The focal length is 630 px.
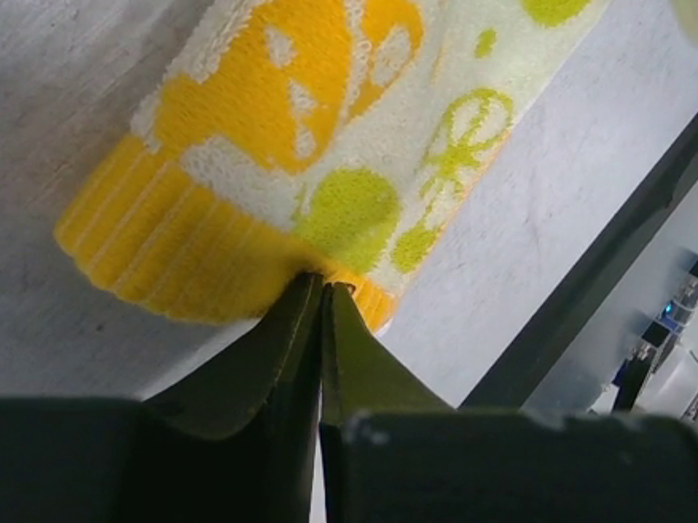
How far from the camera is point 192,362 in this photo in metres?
0.142

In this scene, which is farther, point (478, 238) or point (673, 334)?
point (673, 334)

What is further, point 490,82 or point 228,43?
point 490,82

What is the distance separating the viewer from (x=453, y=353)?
0.913 feet

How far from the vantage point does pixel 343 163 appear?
11.4 cm

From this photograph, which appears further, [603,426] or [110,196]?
[110,196]

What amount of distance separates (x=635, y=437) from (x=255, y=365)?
0.065m

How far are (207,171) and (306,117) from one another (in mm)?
17

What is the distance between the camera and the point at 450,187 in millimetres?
165

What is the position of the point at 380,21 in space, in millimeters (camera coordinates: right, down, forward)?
(5, -35, 90)

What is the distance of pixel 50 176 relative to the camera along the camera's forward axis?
0.297ft

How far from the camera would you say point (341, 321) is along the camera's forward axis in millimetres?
113

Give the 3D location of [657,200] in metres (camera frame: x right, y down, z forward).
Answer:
(0.211, -0.042, 0.427)

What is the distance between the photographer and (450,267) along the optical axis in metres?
0.222

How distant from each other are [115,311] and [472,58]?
9.5cm

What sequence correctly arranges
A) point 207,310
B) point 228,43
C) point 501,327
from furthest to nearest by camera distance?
point 501,327, point 207,310, point 228,43

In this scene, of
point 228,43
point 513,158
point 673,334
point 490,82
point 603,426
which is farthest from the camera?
point 673,334

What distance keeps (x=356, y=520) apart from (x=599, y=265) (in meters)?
0.409

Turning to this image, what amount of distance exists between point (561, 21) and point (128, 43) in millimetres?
120

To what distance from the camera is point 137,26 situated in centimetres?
8.7

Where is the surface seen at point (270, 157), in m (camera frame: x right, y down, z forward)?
(-0.012, -0.016, 0.094)

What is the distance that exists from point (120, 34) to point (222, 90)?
1.7cm

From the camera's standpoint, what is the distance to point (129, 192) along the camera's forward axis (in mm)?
88
